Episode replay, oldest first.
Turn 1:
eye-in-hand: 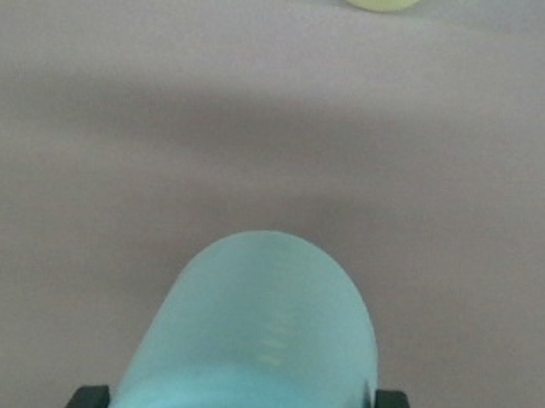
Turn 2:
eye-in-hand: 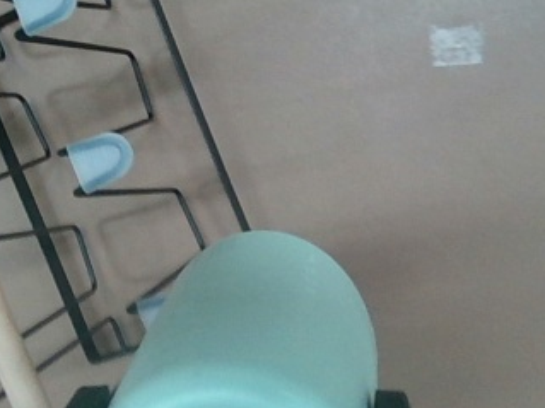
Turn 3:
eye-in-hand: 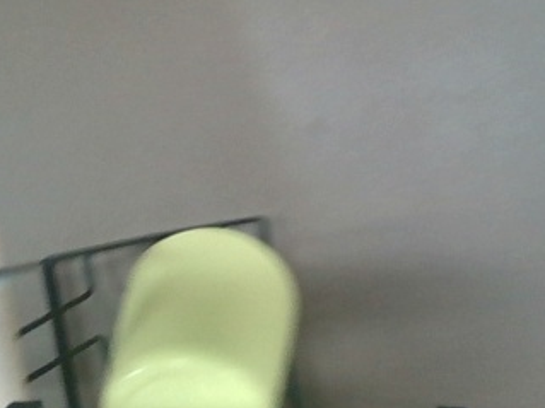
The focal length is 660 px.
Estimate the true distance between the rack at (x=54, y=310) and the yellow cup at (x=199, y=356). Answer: Measured point to point, the rack at (x=54, y=310) and the yellow cup at (x=199, y=356) are 217 millimeters apart.
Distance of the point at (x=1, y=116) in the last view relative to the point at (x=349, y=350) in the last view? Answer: The vector from the point at (x=349, y=350) in the last view to the point at (x=1, y=116) in the last view has a length of 245 millimeters.
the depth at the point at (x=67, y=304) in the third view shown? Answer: Along the camera's viewing axis, the point at (x=67, y=304) in the third view shown is 384 millimeters out.
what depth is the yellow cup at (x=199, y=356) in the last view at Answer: By my estimate, the yellow cup at (x=199, y=356) in the last view is 192 millimeters from the camera.
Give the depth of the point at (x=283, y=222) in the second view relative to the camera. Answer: The photo places the point at (x=283, y=222) in the second view at a depth of 412 millimeters.
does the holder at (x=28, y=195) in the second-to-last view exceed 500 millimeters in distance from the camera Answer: no
